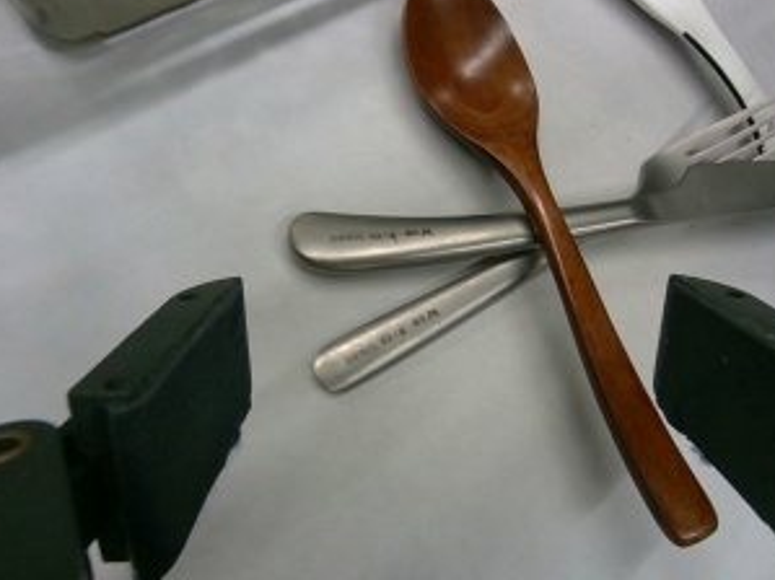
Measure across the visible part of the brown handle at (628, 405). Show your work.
True size: about 10.6 cm
Opposite edges: (514, 180), (697, 540)
Size in the image = sqrt((697 - 514)^2 + (540 - 180)^2) = 404 px
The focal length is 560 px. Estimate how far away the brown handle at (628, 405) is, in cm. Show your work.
Distance from the camera = focal length * true size / size in the image = 560 * 10.6 / 404 = 14.7 cm
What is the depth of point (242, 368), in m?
0.096
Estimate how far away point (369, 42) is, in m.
0.184
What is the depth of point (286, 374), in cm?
14.8
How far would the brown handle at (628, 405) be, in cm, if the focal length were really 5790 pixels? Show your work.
Distance from the camera = focal length * true size / size in the image = 5790 * 10.6 / 404 = 151.9 cm
